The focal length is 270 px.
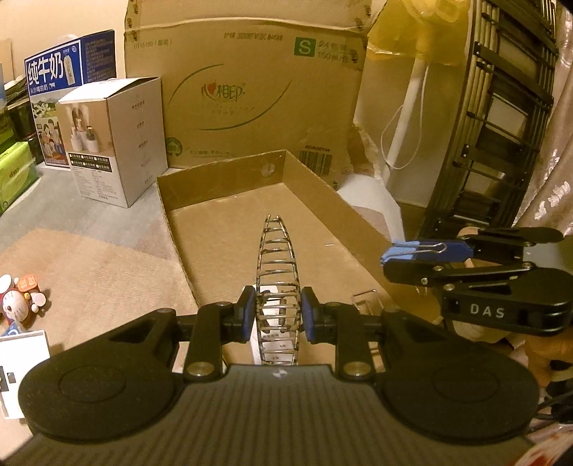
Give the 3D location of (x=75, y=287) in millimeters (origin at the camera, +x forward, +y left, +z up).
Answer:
(256, 254, -75)

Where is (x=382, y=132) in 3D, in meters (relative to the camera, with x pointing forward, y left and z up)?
(0.863, -0.369, 0.339)

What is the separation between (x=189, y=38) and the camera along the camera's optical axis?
0.313 meters

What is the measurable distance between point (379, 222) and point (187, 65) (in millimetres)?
396

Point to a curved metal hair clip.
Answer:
[278, 271]

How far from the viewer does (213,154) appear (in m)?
0.447

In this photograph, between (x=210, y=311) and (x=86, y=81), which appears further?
(x=86, y=81)

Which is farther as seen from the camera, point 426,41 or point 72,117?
point 426,41

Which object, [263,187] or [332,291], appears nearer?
[332,291]

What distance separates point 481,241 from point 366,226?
154 mm

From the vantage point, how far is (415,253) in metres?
0.182

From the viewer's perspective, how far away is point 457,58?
1.947 ft

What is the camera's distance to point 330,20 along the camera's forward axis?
0.280 meters

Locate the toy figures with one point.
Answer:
[19, 297]

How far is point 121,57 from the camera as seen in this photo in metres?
0.380

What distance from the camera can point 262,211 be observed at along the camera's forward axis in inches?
15.63

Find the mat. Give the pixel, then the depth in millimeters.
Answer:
(107, 271), 283 millimeters

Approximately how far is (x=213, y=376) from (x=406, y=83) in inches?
40.91

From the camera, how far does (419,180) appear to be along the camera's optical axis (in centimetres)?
109.7

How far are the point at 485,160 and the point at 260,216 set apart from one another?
90.6cm
